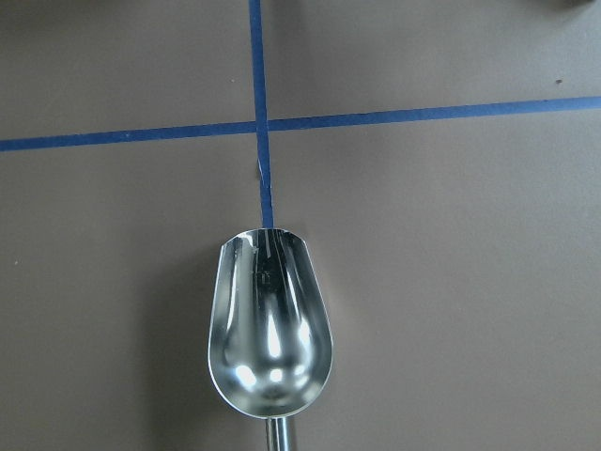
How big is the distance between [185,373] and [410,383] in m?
0.20

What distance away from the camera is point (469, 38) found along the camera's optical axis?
375mm

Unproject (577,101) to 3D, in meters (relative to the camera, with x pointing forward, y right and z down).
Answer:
(0.372, 0.237, -0.105)

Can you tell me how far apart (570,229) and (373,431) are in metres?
0.24

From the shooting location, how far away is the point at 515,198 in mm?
373

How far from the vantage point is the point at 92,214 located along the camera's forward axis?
381mm

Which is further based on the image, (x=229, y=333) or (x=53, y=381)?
(x=53, y=381)

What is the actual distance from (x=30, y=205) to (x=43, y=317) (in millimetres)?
99

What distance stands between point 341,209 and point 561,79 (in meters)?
0.22

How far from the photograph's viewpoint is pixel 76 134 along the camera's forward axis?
1.253 feet

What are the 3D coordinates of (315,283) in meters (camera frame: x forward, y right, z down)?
(0.355, 0.012, 0.048)

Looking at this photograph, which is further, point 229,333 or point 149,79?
point 149,79

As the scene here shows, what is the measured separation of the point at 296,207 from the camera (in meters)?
0.38

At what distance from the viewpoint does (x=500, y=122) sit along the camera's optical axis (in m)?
0.37

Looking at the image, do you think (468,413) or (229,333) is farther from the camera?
(468,413)

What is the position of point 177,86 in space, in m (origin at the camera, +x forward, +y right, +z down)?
(0.380, -0.108, -0.120)

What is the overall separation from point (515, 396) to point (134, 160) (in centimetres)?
38.7

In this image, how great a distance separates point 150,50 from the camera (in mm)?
381

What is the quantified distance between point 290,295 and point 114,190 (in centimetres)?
18.1

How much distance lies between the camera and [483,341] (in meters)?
0.37

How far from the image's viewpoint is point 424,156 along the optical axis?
0.38 metres
